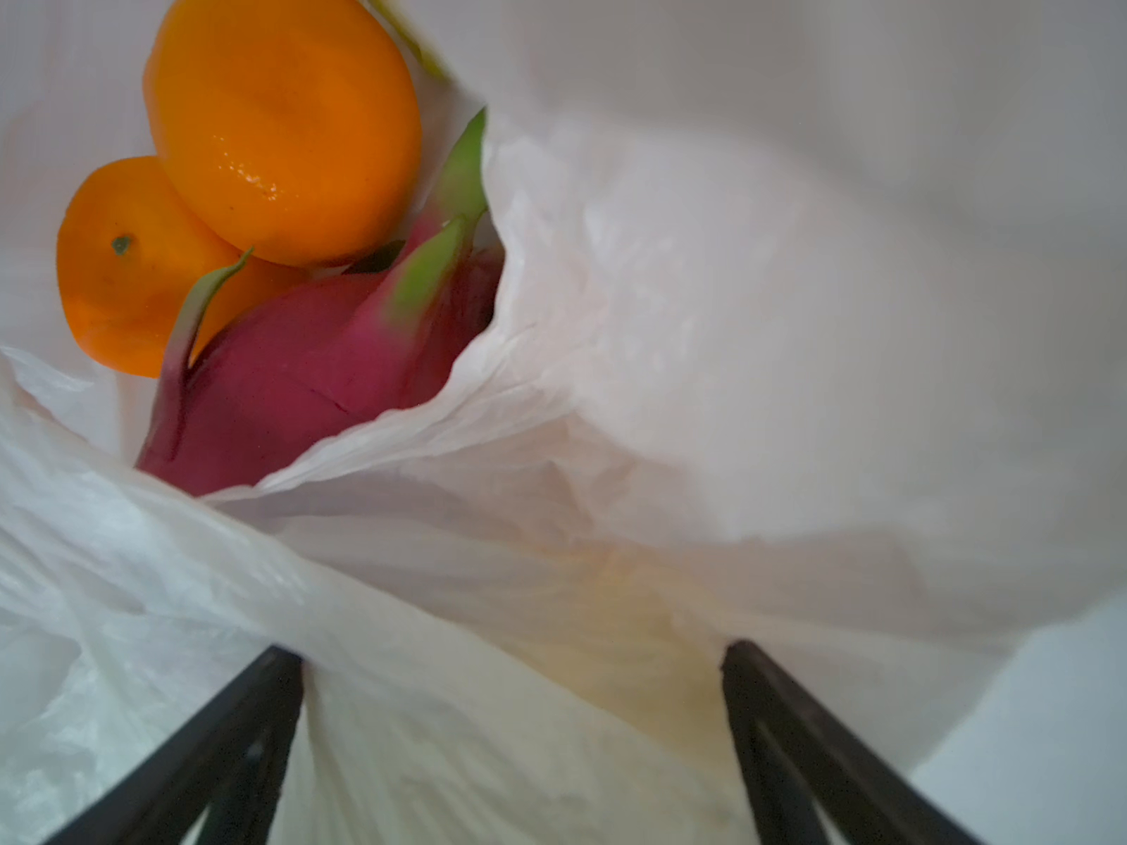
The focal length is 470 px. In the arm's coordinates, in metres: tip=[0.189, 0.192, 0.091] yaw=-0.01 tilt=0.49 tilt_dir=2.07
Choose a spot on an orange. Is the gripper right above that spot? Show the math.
Orange: at (277, 83)
Going straight down, the gripper lands at: (556, 539)
Gap right in the picture ≈ -0.064 m
Gap up in the picture ≈ 0.126 m
Picture right, in the arm's axes = (cos(yaw), sin(yaw)) = (cos(-0.01), sin(-0.01)) = (1.000, -0.010)
Picture up, in the arm's axes = (-sin(yaw), cos(yaw)) = (0.010, 1.000)
Move = gap right * picture right + gap up * picture up = -0.064 * (1.000, -0.010) + 0.126 * (0.010, 1.000) = (-0.063, 0.127) m
Goal = tip + move = (0.189, 0.192) + (-0.063, 0.127) = (0.126, 0.319) m
Distance to move = sqrt((-0.063)^2 + 0.127^2) = 0.142 m
Lined up (within 0.02 m)? 0.142 >= 0.02, so no
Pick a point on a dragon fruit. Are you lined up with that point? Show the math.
Dragon fruit: at (352, 344)
Going straight down, the gripper lands at: (556, 539)
Gap right in the picture ≈ -0.037 m
Gap up in the picture ≈ 0.062 m
Picture right, in the arm's axes = (cos(yaw), sin(yaw)) = (cos(-0.01), sin(-0.01)) = (1.000, -0.010)
Picture up, in the arm's axes = (-sin(yaw), cos(yaw)) = (0.010, 1.000)
Move = gap right * picture right + gap up * picture up = -0.037 * (1.000, -0.010) + 0.062 * (0.010, 1.000) = (-0.036, 0.062) m
Goal = tip + move = (0.189, 0.192) + (-0.036, 0.062) = (0.153, 0.254) m
Distance to move = sqrt((-0.036)^2 + 0.062^2) = 0.072 m
Lined up (within 0.02 m)? 0.072 >= 0.02, so no
